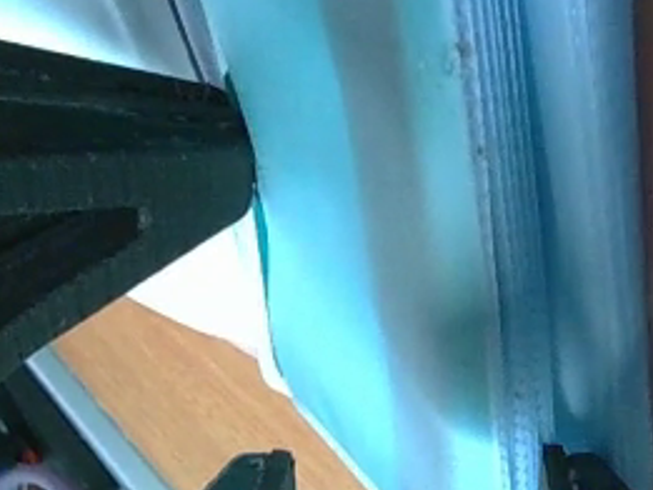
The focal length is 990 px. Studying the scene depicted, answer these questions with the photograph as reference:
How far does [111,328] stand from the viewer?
0.271 meters

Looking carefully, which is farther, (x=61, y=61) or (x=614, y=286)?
(x=61, y=61)

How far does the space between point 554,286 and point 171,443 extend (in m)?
0.218

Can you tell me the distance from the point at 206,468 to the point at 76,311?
0.490 ft

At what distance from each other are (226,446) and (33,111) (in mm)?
144

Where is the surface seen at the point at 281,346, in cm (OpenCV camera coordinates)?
(-0.6, 1.4, 14.5)

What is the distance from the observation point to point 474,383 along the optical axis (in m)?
0.095

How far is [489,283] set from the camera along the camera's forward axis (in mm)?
85

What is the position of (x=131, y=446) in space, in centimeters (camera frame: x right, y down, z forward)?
(-6.7, 6.9, 35.6)

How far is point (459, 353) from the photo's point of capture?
0.312ft

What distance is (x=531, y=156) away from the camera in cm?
7.8

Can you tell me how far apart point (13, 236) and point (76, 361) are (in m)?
0.223

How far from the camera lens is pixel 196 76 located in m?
0.131

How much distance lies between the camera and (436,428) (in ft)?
0.350

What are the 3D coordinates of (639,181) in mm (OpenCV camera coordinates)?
(25, -5, 77)

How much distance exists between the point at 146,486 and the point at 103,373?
0.196 ft

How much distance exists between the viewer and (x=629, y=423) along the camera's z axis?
8.7cm

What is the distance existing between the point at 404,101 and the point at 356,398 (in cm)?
5.2

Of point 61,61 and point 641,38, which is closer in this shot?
point 641,38

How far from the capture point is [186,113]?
0.391 feet
